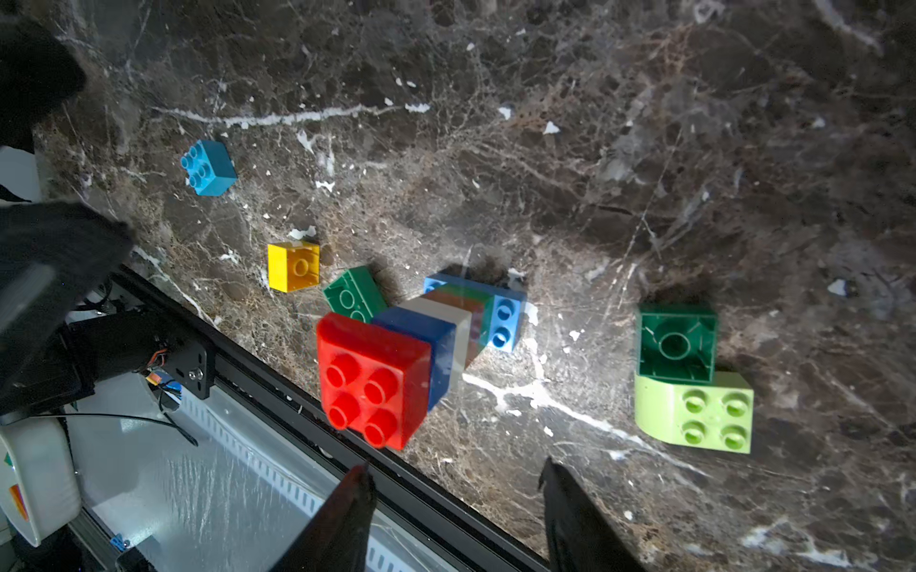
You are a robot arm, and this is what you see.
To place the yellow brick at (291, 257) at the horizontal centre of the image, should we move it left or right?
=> right
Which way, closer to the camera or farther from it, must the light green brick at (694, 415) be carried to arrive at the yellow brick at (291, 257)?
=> farther
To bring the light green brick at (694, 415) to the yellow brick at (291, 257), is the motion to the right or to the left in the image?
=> left
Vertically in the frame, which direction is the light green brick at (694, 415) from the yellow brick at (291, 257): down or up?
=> down
